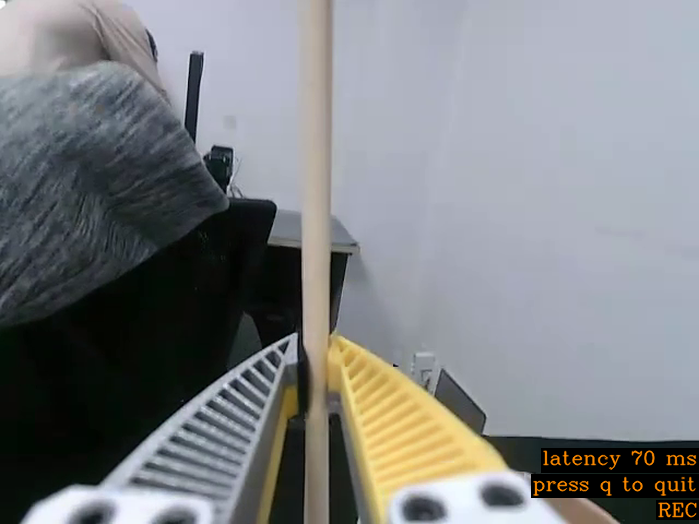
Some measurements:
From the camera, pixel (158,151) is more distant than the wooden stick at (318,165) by 20.9 cm.
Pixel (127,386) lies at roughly 55.0 cm from the camera.
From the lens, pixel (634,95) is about 85.0 cm away.
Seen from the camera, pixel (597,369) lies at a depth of 87.6 cm.
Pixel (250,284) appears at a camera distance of 58.7 cm.
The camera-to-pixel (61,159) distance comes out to 29.5 cm.
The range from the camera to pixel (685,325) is 73.5 cm.
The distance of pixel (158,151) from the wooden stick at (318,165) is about 24.1 cm.
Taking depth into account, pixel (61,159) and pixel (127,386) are 33.2 cm apart.
